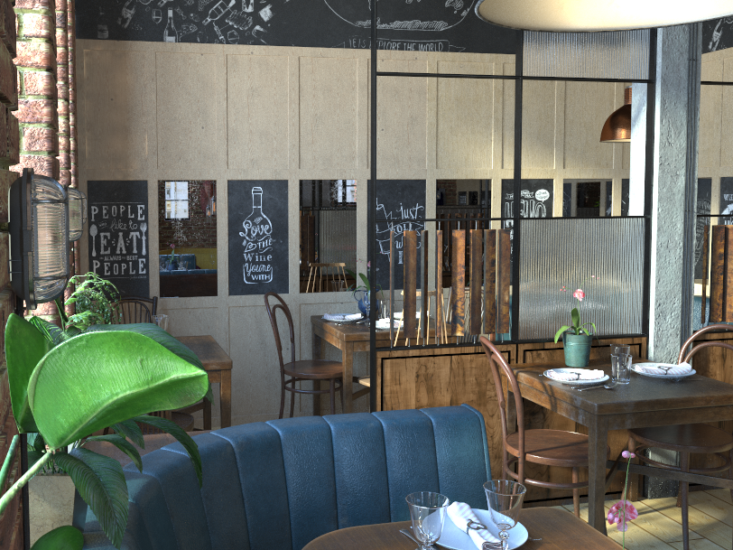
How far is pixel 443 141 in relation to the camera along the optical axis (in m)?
5.63

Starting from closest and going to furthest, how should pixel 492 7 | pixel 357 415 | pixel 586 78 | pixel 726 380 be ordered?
1. pixel 492 7
2. pixel 357 415
3. pixel 586 78
4. pixel 726 380

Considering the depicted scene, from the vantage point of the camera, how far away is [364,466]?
8.26 ft

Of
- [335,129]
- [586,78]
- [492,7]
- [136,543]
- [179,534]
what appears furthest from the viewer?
[335,129]

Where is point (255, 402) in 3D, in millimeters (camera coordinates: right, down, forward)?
(-746, 860, 5357)

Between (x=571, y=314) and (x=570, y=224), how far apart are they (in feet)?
1.52

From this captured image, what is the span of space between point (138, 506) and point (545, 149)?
15.3 feet

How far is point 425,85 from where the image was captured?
5.55m

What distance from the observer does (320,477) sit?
2.47 meters

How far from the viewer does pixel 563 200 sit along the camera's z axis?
5985 mm

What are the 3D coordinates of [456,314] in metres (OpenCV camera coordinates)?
(0.42, 0.19, 3.84)

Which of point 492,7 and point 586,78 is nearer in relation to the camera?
point 492,7

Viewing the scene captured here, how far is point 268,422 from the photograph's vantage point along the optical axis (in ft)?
8.31

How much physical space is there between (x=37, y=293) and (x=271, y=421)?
178 cm

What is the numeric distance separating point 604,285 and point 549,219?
0.45 metres

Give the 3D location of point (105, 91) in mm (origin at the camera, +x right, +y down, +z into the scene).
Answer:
(-1645, -1155, 4837)

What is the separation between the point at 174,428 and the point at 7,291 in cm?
96

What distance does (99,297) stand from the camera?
3.86 meters

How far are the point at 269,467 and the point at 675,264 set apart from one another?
102 inches

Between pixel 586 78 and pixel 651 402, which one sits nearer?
pixel 651 402

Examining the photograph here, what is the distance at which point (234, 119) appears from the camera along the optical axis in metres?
5.13

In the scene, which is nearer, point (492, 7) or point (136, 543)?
point (492, 7)

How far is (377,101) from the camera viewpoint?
214 inches
